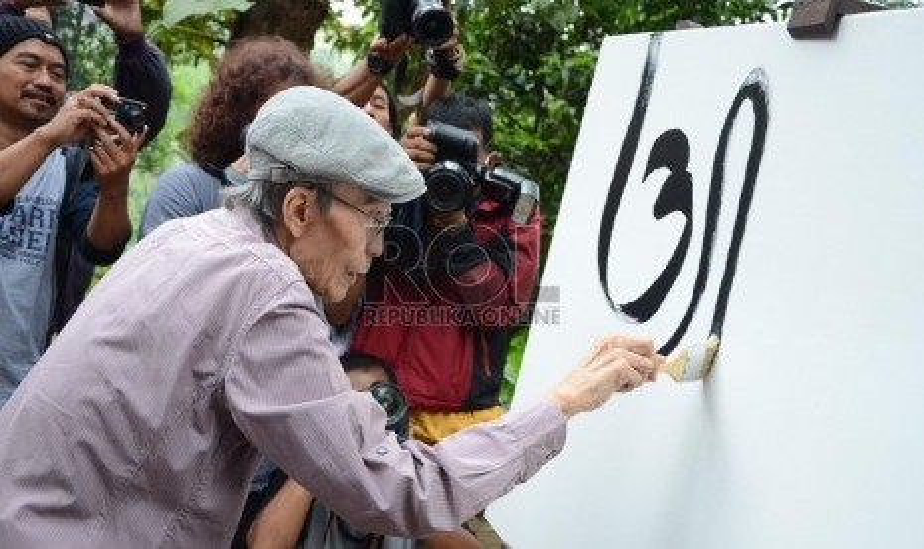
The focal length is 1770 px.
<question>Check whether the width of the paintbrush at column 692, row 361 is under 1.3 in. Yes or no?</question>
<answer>No.</answer>
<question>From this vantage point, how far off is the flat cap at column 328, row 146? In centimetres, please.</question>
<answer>About 253.1 cm.</answer>
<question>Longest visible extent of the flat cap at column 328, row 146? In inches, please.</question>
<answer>About 10.0 in.</answer>
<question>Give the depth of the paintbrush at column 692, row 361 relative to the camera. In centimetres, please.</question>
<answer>About 282.6 cm.</answer>
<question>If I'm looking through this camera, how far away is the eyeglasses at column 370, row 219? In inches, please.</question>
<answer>About 103.2 in.</answer>
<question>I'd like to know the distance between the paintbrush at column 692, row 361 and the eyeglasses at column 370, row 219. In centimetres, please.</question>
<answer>About 58.5 cm.</answer>
